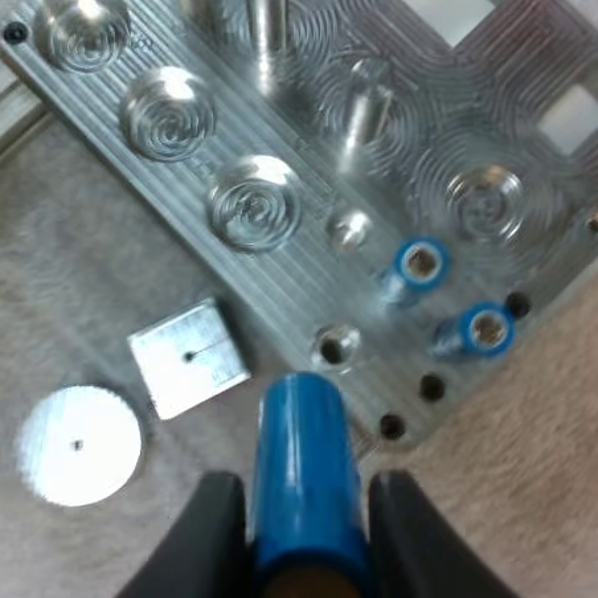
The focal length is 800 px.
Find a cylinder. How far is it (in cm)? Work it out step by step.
Position in the image: (482, 332)
Edges: (472, 309), (473, 356)
Span in the image = sqrt((473 - 472)^2 + (356 - 309)^2) = 47 px
Actual span: about 1.6 cm
Distance = focal length * actual span / span in the image = 800 * 1.6 / 47 = 27.2 cm
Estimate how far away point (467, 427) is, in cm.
36.8
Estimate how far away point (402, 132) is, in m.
0.327
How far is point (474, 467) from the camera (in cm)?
36.5
